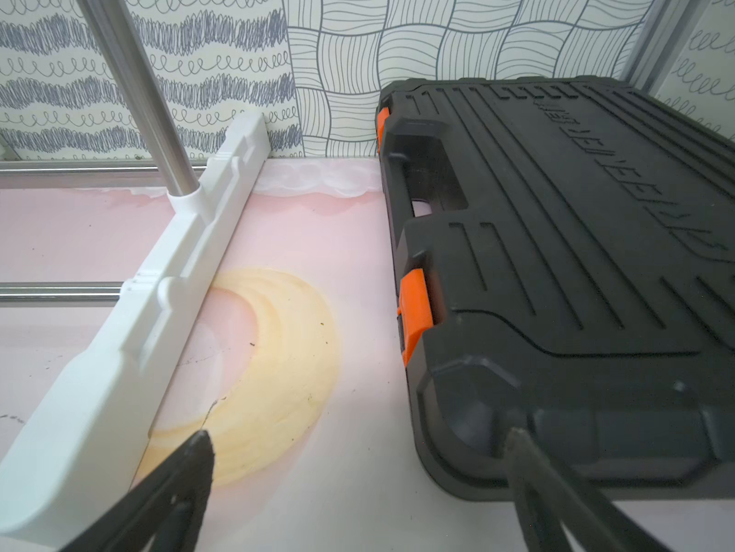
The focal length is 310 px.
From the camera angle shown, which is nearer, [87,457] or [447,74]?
[87,457]

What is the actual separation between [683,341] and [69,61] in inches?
23.19

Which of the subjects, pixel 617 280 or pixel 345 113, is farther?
pixel 345 113

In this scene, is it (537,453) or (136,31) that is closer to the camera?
(537,453)

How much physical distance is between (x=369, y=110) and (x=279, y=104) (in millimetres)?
114

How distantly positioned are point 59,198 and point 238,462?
0.372 m

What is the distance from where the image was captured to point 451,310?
0.144 metres

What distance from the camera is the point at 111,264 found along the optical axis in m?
0.270

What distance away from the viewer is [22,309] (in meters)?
0.236

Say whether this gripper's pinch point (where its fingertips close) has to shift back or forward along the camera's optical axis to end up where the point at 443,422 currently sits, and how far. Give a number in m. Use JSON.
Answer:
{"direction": "forward", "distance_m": 0.027}

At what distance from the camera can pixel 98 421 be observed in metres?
0.142

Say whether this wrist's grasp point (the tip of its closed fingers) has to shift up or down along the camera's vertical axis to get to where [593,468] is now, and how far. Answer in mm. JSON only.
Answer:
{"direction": "down", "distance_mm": 19}

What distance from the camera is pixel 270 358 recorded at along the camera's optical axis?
8.34 inches

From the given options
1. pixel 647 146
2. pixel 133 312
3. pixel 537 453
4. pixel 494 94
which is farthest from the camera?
pixel 494 94

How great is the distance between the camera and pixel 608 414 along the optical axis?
0.383 ft

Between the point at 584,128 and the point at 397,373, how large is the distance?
0.263m

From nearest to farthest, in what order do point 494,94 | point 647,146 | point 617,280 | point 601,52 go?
point 617,280
point 647,146
point 494,94
point 601,52

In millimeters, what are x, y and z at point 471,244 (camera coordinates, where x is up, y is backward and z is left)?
(16, -173, -57)

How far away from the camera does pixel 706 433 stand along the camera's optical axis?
0.386 ft

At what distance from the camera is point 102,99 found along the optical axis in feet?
1.229

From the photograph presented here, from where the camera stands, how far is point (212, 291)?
24.7 centimetres

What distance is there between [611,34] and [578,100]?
9.2 cm

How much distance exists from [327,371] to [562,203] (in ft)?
0.606

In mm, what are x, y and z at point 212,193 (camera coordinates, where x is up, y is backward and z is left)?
(67, -263, 135)

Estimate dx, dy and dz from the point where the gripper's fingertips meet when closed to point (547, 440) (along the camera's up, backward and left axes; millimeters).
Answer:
(-6, -19, -68)

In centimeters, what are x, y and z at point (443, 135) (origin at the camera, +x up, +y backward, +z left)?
(11.6, -27.3, -6.7)

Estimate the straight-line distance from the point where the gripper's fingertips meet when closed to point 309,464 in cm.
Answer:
9.4
